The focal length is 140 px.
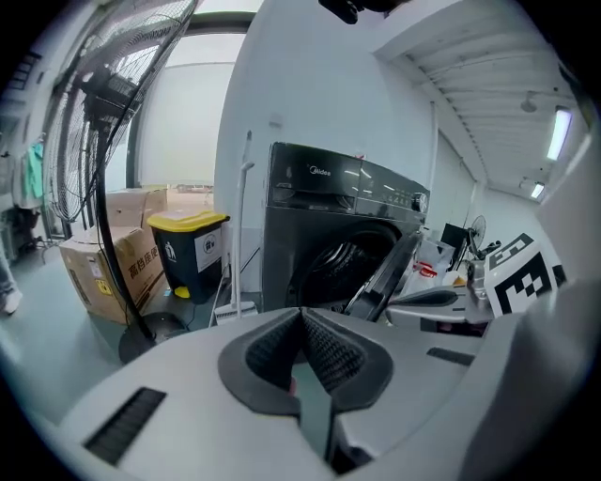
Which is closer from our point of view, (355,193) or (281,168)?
(281,168)

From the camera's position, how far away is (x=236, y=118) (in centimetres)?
77.7

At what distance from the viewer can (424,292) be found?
5.72 inches

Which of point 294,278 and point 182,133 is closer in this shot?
point 294,278

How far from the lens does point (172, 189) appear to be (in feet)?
3.25

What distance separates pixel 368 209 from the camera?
1.146ft

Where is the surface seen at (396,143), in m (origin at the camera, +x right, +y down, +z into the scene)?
(1.039, -1.000, 1.188)

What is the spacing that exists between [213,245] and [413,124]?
2.42 meters

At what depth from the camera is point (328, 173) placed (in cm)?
30.0

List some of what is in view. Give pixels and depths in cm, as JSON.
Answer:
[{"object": "machine", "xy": [339, 217], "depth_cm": 33.7}]

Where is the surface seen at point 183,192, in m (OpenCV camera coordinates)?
(-1.071, -0.410, 1.069)

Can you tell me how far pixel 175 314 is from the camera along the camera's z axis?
678 millimetres

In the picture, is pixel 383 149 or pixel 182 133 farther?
pixel 383 149

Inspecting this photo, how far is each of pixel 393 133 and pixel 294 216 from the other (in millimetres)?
1663

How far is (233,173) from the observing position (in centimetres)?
89.8

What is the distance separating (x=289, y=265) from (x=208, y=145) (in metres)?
1.35

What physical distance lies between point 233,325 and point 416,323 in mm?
177

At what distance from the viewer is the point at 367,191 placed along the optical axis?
0.33 meters
